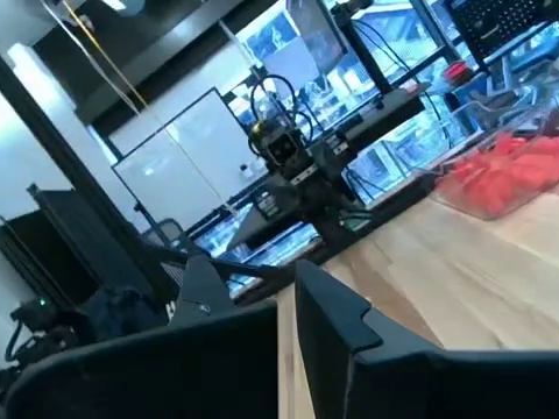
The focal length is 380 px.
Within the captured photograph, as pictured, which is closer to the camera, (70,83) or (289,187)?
(289,187)

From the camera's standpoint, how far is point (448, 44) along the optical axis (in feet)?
11.607

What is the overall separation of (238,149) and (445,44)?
85.16 inches

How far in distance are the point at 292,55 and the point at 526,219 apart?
122.13 inches

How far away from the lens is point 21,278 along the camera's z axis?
109.27 inches

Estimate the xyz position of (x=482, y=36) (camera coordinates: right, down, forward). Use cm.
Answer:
(111.6, -95.2, 210.7)

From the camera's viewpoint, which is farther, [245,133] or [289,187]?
[245,133]

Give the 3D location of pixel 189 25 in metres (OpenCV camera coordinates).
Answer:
(-0.854, -1.738, 3.507)

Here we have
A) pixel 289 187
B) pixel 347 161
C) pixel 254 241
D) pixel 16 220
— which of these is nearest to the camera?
pixel 289 187

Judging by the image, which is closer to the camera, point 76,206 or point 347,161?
point 347,161

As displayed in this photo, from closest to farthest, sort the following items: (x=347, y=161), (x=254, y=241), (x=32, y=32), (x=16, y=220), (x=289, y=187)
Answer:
(x=289, y=187), (x=347, y=161), (x=254, y=241), (x=16, y=220), (x=32, y=32)

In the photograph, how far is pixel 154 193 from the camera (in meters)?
3.567

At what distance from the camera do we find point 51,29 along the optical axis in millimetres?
3552

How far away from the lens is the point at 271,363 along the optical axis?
0.059 metres

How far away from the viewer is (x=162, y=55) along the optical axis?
3.557m

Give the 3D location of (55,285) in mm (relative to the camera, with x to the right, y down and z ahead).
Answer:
(-1648, 560, 2688)

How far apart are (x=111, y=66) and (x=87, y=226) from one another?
1676 millimetres

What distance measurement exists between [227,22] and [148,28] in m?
0.750

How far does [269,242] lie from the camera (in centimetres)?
124.2

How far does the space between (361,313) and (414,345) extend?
0.042 ft

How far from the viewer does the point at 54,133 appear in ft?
2.448

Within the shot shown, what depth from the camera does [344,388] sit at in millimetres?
71

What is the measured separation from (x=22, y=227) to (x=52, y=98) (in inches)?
58.40
